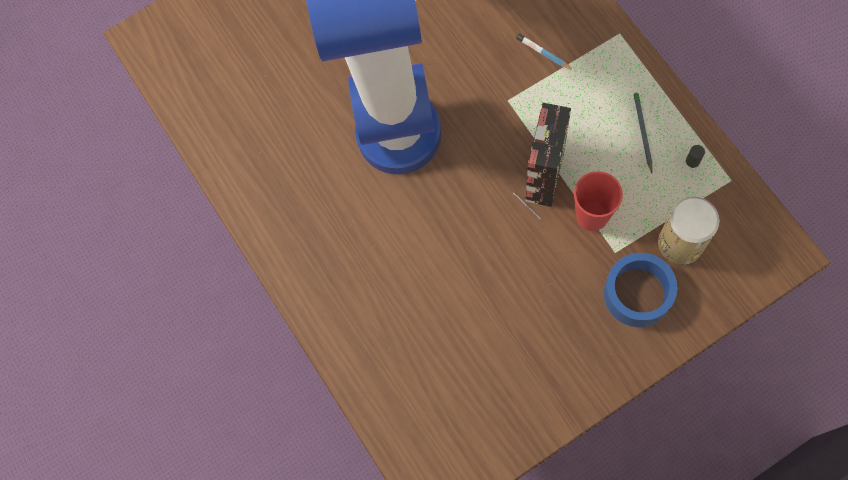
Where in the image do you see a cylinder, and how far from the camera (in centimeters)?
(695, 156), 153.9 centimeters

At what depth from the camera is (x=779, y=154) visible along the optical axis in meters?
2.251

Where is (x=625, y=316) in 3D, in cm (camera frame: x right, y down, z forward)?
(28.2, 10.7, 147.6)

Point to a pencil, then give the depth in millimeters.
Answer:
(543, 51), 1636 millimeters

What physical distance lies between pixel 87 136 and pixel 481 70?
44.11 inches

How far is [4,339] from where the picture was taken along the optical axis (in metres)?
2.255

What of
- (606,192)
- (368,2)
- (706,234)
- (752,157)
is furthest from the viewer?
(752,157)

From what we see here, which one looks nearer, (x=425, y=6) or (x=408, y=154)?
(x=408, y=154)

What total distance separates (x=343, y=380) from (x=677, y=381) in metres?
0.878

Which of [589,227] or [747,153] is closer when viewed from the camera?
[589,227]

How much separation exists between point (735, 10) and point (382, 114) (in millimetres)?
1248

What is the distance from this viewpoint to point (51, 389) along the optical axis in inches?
87.28

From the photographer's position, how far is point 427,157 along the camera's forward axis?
5.198 feet

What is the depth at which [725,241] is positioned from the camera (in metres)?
1.541

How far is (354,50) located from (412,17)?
0.234 feet

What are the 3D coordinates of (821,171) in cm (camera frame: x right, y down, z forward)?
(84.2, -14.5, 223.4)

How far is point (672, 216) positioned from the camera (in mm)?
1433

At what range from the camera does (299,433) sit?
215.4cm

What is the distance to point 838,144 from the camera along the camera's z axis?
7.377 ft
